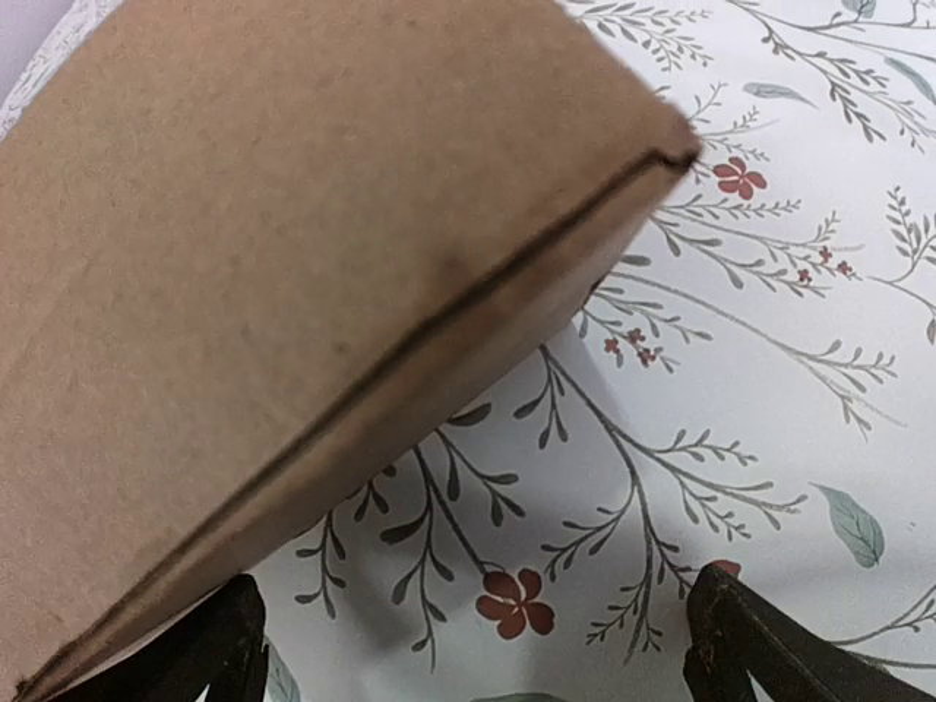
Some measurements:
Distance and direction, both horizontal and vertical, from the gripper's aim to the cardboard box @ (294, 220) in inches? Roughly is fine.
Translate 1 in left and 3 in up.
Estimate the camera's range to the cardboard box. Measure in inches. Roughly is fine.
Looks like 2 in.
